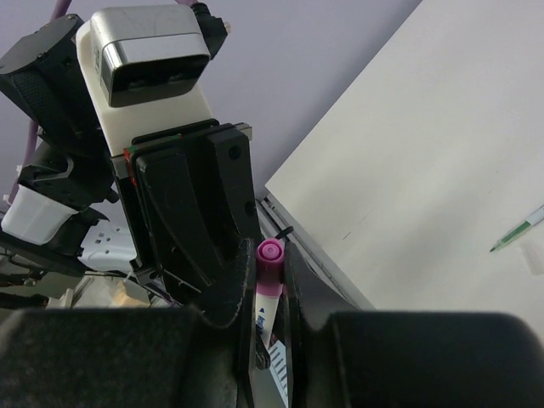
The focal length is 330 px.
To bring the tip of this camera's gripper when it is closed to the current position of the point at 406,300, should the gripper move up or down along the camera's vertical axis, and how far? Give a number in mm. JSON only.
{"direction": "down", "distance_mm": 90}

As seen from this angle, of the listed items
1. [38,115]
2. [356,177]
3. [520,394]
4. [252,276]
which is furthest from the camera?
[356,177]

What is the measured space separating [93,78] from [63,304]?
1291mm

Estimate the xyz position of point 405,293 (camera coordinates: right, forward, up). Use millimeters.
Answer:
(154, 395, -102)

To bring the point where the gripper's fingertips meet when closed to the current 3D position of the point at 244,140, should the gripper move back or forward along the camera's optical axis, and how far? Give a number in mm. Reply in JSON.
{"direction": "forward", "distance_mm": 26}

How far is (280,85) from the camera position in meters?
0.69

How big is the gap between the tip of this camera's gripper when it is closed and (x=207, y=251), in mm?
38

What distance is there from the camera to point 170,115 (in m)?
0.17

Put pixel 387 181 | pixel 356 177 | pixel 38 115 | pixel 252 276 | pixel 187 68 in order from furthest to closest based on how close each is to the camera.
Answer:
pixel 356 177 > pixel 387 181 > pixel 38 115 > pixel 187 68 > pixel 252 276

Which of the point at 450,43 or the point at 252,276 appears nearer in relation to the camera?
the point at 252,276

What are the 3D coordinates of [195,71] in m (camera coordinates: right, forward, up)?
(-0.036, 0.149, 0.061)

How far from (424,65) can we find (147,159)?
56.7 centimetres

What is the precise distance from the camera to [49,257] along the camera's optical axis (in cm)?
42.6

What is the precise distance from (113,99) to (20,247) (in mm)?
370

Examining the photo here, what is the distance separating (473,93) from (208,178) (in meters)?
0.45

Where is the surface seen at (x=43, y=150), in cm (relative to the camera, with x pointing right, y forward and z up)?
(-17.5, 24.9, 4.3)

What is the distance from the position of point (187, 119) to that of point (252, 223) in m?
0.07

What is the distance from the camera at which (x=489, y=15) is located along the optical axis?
0.52 meters

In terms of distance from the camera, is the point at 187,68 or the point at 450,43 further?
the point at 450,43

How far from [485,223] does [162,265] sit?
1.152 feet

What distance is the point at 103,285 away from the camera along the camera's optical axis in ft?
2.64

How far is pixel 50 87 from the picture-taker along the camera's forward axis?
18.3 centimetres

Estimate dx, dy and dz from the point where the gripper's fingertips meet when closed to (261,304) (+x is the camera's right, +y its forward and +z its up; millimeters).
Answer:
(-5, 4, -25)

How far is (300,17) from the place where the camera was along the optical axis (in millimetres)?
641

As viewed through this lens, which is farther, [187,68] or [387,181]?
[387,181]

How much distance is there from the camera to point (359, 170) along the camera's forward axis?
0.55 meters

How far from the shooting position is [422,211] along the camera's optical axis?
434 millimetres
